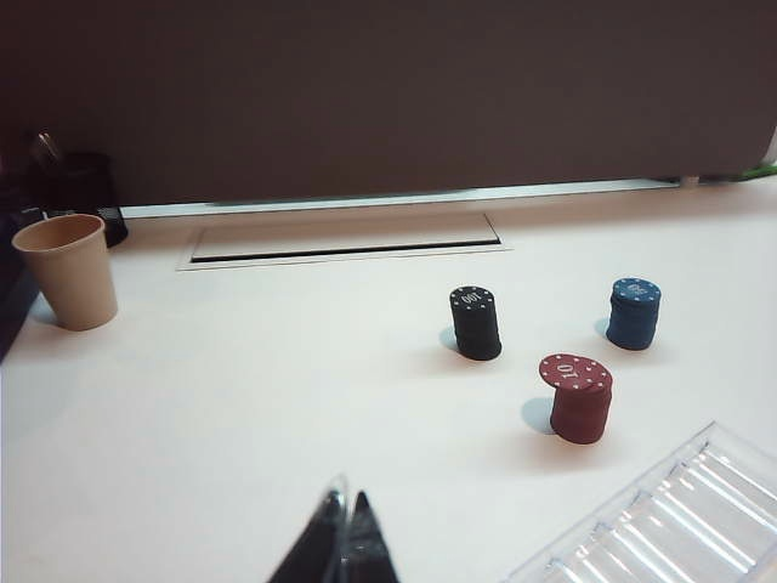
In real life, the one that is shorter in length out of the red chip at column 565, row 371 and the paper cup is the red chip.
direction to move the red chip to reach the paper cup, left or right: left
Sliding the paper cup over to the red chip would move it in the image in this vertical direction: down.
